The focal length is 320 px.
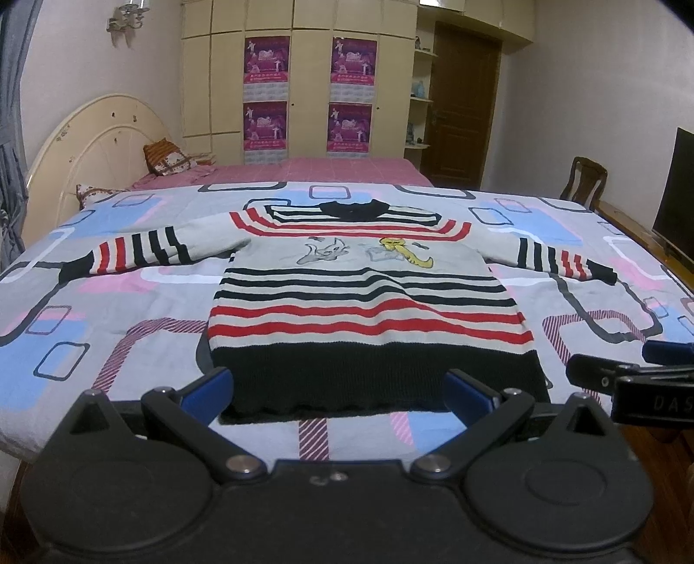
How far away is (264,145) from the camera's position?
2.58 meters

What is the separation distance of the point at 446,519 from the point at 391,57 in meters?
3.06

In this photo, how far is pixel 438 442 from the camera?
0.849 ft

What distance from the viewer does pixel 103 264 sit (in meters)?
0.45

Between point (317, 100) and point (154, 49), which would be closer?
point (154, 49)

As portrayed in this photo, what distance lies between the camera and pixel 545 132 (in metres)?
2.29

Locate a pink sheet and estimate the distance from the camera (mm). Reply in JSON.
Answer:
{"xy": [329, 168], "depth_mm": 1934}

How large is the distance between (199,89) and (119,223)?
235.6 cm

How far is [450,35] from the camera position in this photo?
7.795ft

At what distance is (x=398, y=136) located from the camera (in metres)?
2.68

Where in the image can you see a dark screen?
[676, 196]

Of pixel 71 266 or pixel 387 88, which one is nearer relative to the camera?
pixel 71 266

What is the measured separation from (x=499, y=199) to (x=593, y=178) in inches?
70.93

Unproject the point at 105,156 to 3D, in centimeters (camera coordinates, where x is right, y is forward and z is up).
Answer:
(-124.8, 125.0, 72.9)

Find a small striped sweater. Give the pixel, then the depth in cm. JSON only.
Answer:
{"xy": [355, 295], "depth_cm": 43.2}

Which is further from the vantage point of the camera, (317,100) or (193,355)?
(317,100)

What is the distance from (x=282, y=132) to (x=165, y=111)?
1.04 meters

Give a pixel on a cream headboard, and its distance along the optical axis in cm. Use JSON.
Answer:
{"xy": [87, 143], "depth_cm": 107.5}

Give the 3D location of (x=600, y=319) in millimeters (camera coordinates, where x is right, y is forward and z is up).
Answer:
(437, 411, -43)

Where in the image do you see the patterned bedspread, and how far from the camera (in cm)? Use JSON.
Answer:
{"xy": [109, 311], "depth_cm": 36.5}

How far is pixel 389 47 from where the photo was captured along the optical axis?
7.098ft

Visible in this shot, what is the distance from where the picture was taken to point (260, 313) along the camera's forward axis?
0.39m
